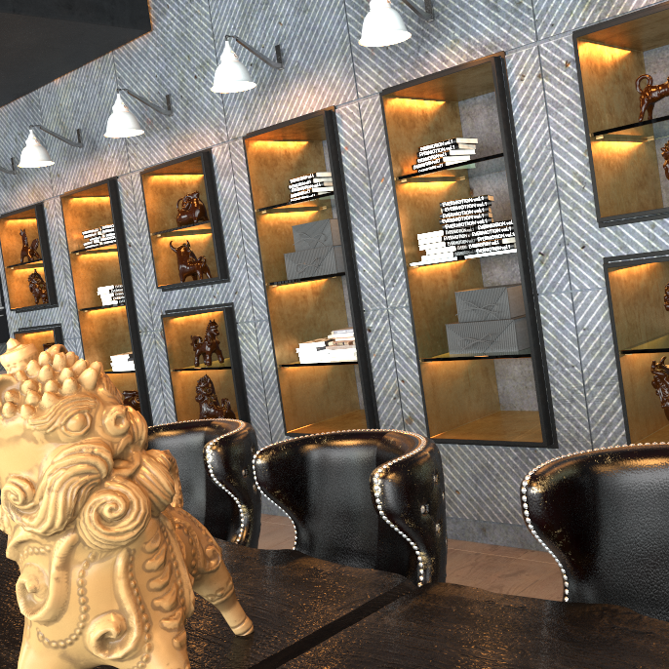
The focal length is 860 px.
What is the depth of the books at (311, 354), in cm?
517.3
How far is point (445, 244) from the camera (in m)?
4.432
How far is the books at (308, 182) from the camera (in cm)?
510.1
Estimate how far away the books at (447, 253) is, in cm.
442.7
